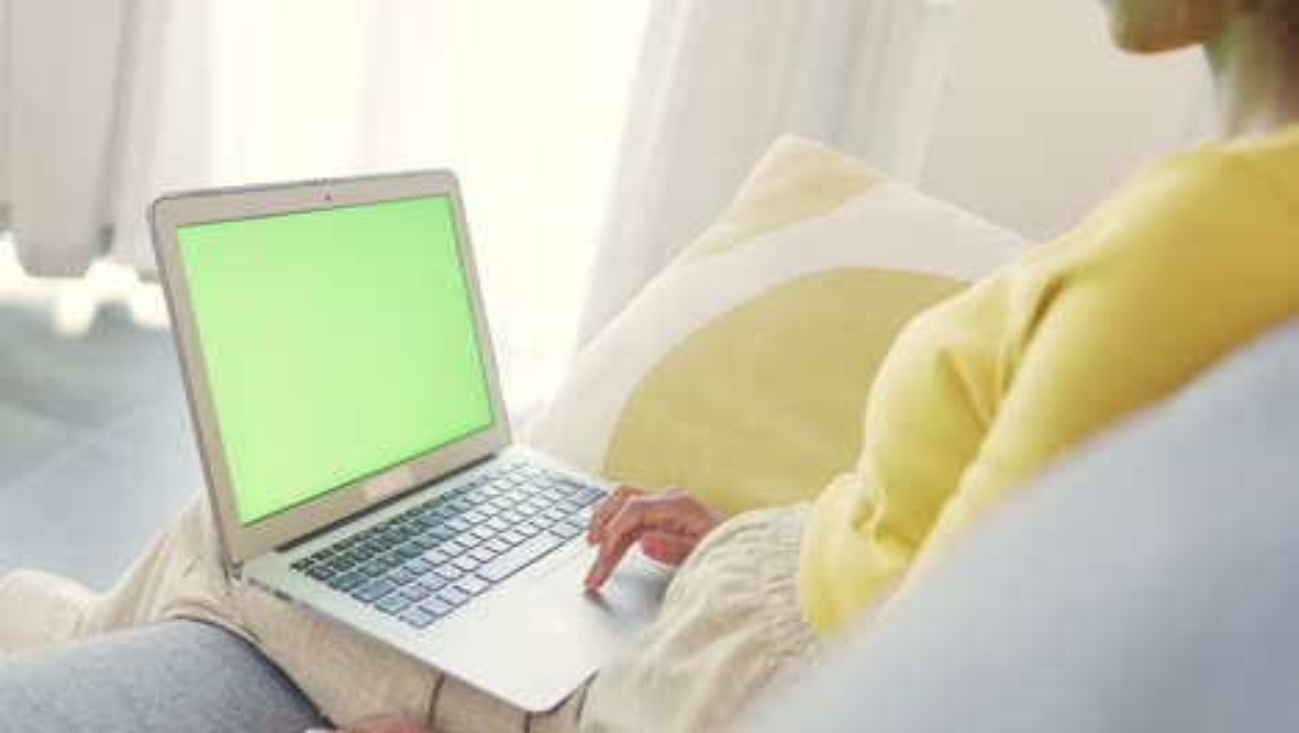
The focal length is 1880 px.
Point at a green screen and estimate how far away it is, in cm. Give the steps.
Pixel: (334, 345)
Endpoints: (240, 520), (412, 198)
Size in the image = sqrt((412 - 240)**2 + (520 - 198)**2) = 365 px
Actual size ~ 23.9 cm
Depth = focal length * actual size / size in the image = 1880 * 23.9 / 365 = 123.1 cm
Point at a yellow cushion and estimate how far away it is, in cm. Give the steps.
Pixel: (764, 334)
Endpoints: (587, 467), (931, 201)
Size in the image = sqrt((931 - 587)**2 + (467 - 201)**2) = 435 px
Actual size ~ 32.3 cm
Depth = focal length * actual size / size in the image = 1880 * 32.3 / 435 = 139.6 cm
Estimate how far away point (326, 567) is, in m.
1.158
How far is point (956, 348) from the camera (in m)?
0.945
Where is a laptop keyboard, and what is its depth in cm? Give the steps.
Pixel: (456, 542)
Endpoints: (323, 584), (600, 490)
Size in the image = sqrt((600 - 323)**2 + (584 - 490)**2) = 293 px
Actual size ~ 18.9 cm
Depth = focal length * actual size / size in the image = 1880 * 18.9 / 293 = 121.3 cm
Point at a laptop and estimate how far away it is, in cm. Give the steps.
Pixel: (384, 434)
Endpoints: (212, 190), (562, 695)
Size in the image = sqrt((562 - 212)**2 + (695 - 190)**2) = 614 px
Actual size ~ 39.4 cm
Depth = focal length * actual size / size in the image = 1880 * 39.4 / 614 = 120.6 cm
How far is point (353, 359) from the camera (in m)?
1.244
